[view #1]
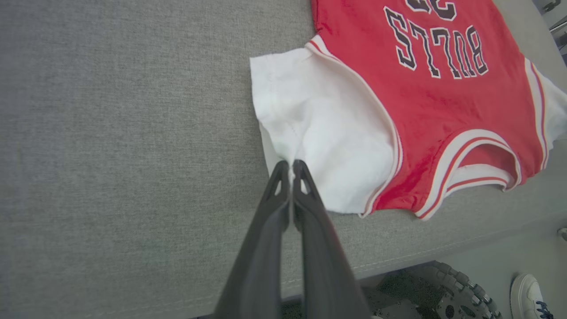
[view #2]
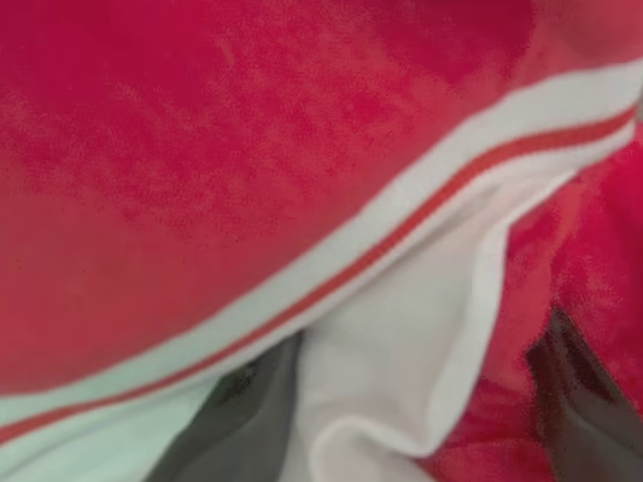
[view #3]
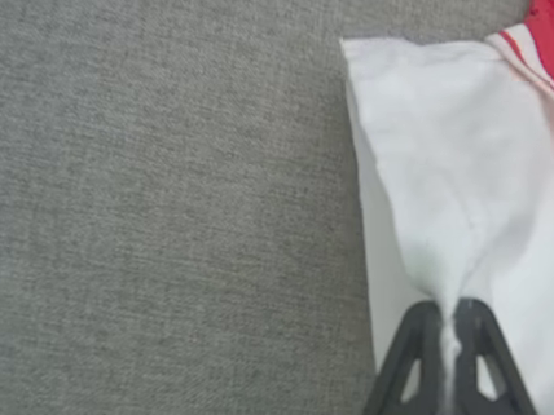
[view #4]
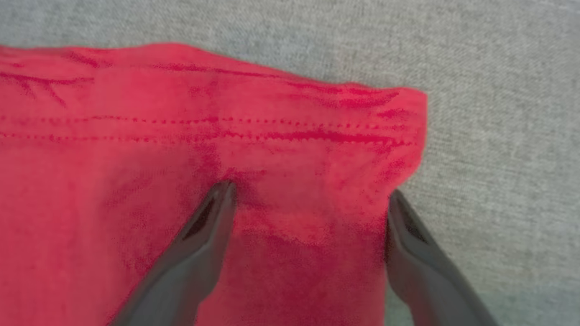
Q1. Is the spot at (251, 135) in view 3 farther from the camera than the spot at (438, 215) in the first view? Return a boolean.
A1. False

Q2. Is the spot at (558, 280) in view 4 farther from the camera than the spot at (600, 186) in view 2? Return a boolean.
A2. True

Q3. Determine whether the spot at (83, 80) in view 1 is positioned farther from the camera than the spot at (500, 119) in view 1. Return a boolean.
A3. False

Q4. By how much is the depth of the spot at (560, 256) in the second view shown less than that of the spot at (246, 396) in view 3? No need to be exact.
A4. 66 mm.

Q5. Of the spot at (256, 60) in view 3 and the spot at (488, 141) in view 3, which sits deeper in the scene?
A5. The spot at (256, 60) in view 3.

